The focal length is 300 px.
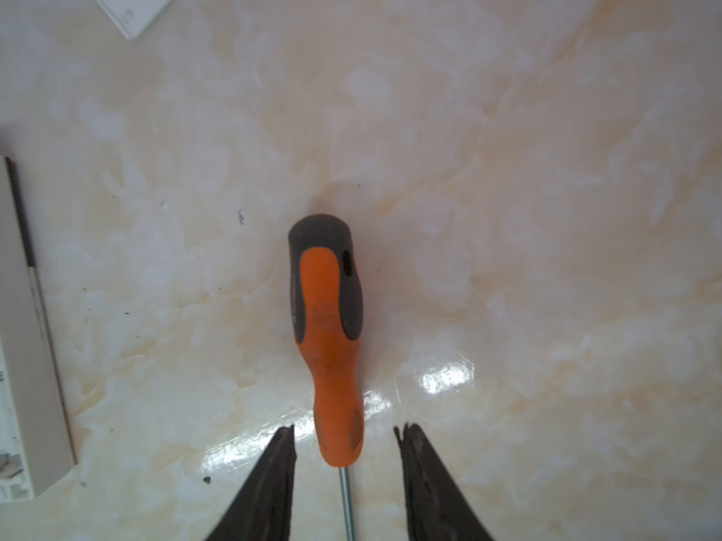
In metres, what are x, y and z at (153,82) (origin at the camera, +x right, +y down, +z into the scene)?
(-0.100, -0.084, 0.140)

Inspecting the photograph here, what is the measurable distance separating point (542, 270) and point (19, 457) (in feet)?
0.840

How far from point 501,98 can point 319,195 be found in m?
0.092

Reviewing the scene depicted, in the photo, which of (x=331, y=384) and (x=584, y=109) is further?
(x=584, y=109)

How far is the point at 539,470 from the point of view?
151mm

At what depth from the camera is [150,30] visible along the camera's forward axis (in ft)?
0.454

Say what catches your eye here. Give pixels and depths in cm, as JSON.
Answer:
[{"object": "screwdriver", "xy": [327, 318], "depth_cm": 11.2}]

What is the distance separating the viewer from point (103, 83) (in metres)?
0.140

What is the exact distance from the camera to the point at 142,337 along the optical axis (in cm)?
14.6

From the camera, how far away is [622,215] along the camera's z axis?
5.67 inches

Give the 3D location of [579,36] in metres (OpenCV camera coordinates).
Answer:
(0.096, -0.097, 0.140)

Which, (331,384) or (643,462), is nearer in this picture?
(331,384)

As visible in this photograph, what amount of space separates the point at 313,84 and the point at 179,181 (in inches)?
3.04

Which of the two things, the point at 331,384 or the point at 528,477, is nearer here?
the point at 331,384

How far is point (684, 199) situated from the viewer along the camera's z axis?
14.4 cm

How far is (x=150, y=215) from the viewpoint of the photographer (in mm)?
143

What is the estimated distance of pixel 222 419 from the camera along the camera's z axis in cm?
14.9

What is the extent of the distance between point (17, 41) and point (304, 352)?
198 mm
